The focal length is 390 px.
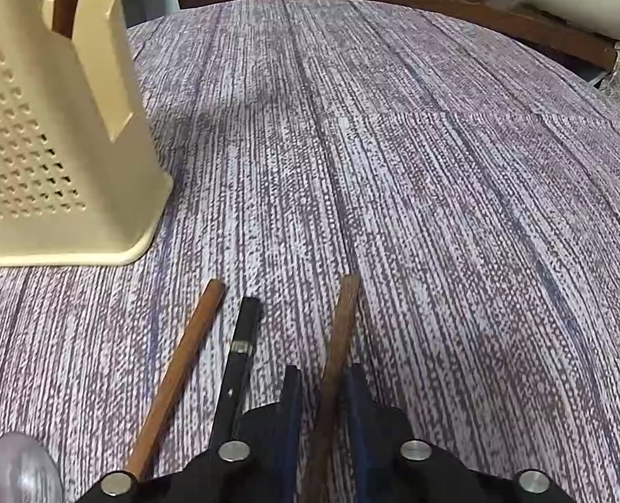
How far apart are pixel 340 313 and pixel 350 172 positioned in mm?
83

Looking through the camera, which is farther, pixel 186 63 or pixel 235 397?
pixel 186 63

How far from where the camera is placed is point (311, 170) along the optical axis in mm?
197

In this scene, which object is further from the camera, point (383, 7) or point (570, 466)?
point (383, 7)

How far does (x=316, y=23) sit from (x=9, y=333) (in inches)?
15.34

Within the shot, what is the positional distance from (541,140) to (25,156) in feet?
0.919

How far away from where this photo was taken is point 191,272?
0.160m

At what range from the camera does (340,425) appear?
0.117 metres

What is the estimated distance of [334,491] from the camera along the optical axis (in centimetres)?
10.3

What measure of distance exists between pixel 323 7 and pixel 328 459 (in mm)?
476

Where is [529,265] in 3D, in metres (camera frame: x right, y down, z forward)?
(0.097, 0.005, 0.153)

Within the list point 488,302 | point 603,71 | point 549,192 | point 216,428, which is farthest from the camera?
point 603,71

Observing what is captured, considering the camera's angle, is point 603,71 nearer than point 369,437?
No

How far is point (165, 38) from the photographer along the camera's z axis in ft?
1.240

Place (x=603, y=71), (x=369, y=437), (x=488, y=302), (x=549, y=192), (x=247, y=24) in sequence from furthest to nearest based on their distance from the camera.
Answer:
1. (x=603, y=71)
2. (x=247, y=24)
3. (x=549, y=192)
4. (x=488, y=302)
5. (x=369, y=437)

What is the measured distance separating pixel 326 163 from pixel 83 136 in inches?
4.81

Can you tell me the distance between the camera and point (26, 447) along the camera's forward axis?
9.8 centimetres

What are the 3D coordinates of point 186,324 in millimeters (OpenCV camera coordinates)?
(-48, 28, 144)

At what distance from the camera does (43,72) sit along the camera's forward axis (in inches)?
3.63

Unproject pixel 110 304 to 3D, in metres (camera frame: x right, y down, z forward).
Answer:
(-0.088, 0.022, 0.153)

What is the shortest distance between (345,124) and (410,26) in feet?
0.750

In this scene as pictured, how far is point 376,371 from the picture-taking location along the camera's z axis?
0.422 ft

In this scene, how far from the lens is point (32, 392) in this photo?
4.95 inches
